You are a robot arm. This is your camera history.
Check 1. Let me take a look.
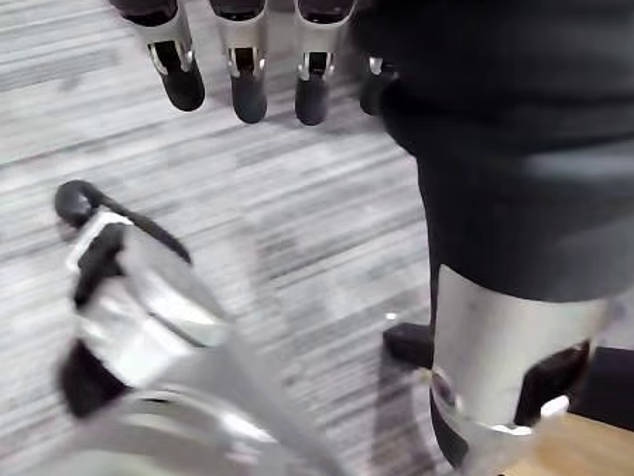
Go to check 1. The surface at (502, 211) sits 7.3 centimeters from the camera.
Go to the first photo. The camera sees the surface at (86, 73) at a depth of 58.0 centimeters.
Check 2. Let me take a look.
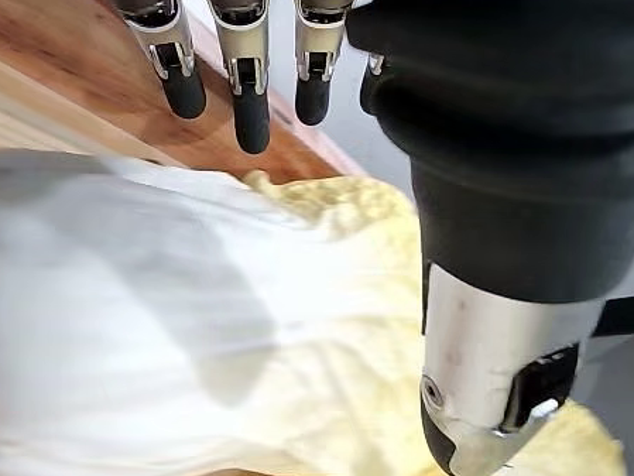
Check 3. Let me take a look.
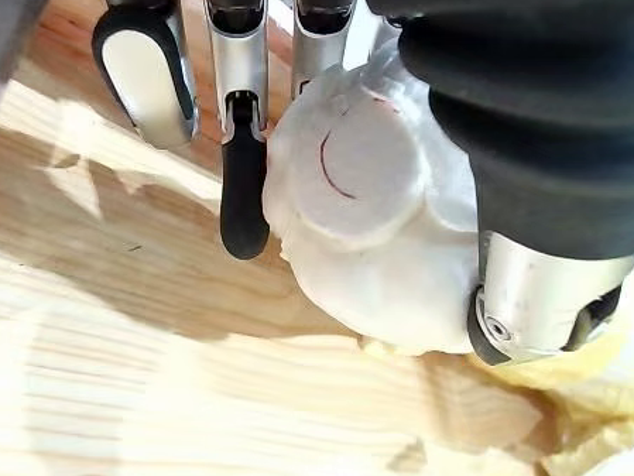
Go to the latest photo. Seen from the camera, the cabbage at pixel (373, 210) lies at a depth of 11.1 centimeters.
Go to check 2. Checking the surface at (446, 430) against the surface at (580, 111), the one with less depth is the surface at (580, 111).
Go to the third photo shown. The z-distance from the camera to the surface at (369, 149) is 11.2 centimeters.
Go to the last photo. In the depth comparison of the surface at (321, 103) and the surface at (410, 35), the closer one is the surface at (410, 35).
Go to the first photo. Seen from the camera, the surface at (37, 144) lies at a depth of 55.5 centimeters.
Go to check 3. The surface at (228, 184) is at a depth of 14.0 centimeters.
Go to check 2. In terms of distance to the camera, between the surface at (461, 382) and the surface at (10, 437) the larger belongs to the surface at (10, 437).
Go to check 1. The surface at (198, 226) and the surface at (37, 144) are 24.1 centimeters apart.
